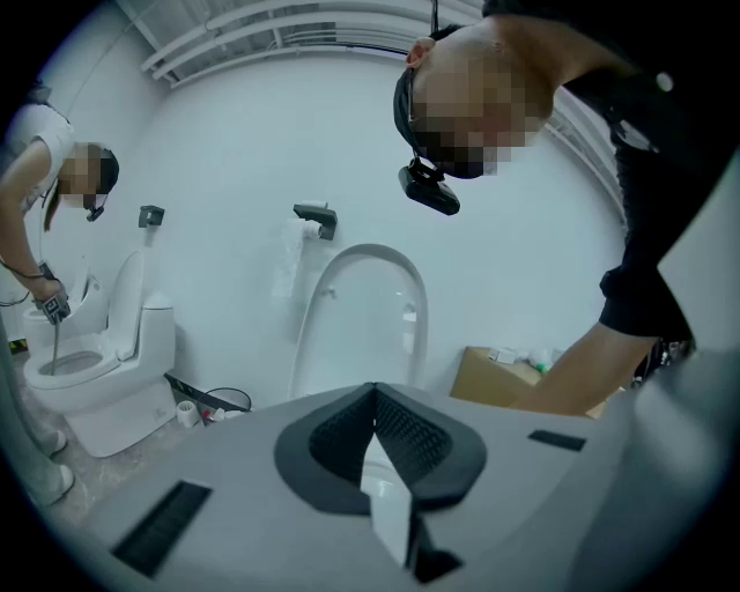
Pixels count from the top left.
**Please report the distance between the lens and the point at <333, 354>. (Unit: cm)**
Approx. 49.5 cm.

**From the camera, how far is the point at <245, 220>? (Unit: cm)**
Approx. 65.9 cm.

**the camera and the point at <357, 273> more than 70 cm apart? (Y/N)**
N.

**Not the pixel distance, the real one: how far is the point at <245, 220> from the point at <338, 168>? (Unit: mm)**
Approx. 486 mm.

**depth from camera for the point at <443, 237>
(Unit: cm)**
Approx. 73.5 cm.

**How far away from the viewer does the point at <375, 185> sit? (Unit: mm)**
Approx. 698 mm.

